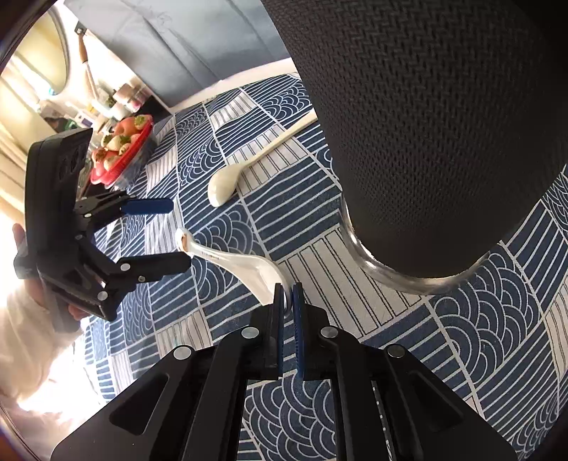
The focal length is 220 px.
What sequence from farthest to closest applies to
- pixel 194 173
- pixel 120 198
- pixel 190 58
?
pixel 190 58 → pixel 194 173 → pixel 120 198

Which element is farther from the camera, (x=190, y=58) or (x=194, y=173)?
(x=190, y=58)

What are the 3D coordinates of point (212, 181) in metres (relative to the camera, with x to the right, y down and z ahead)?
(-0.072, -0.055, 0.209)

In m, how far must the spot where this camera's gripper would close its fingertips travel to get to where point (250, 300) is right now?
0.036

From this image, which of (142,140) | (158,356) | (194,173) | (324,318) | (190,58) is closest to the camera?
(324,318)

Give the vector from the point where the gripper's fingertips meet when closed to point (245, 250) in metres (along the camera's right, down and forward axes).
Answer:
(-0.032, -0.024, 0.044)

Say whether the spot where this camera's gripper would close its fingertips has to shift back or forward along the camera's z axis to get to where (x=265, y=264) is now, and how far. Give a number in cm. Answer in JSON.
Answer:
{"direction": "forward", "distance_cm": 2.0}

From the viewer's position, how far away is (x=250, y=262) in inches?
6.17

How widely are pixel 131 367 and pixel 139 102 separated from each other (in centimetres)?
64.4

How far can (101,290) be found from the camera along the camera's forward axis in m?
0.090

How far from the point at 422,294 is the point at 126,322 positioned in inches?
12.09

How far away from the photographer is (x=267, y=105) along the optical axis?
10.24 inches

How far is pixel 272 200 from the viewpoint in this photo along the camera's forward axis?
18.2 centimetres

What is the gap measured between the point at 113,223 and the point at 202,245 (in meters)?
0.285

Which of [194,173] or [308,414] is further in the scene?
[194,173]

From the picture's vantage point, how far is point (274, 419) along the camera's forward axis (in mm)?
108

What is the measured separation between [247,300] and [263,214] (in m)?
0.070

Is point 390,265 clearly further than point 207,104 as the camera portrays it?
No

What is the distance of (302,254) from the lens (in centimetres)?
15.2

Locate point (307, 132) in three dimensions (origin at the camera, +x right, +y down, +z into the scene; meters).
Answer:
(0.024, -0.105, 0.203)

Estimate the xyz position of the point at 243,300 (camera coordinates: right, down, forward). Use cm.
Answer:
(-2.9, 4.8, 15.5)

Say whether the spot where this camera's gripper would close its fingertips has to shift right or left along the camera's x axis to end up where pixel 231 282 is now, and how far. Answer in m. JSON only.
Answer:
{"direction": "left", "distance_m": 0.042}

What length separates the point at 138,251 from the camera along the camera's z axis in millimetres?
246

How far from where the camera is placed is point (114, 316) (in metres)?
0.095

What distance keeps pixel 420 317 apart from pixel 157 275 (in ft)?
0.557

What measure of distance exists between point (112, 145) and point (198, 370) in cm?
42.1

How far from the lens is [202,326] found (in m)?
0.161
